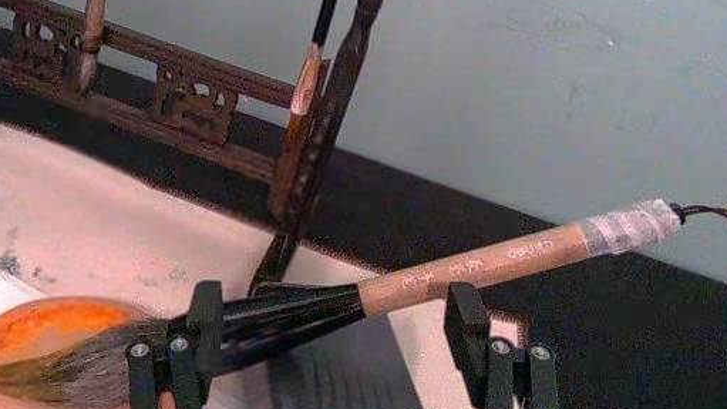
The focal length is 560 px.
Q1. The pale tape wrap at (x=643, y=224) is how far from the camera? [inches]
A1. 7 inches.

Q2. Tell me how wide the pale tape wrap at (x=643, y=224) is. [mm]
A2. 13 millimetres.

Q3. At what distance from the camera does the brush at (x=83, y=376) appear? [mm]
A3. 205 millimetres.

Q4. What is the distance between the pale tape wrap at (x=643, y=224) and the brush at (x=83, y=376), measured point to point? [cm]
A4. 21 centimetres.

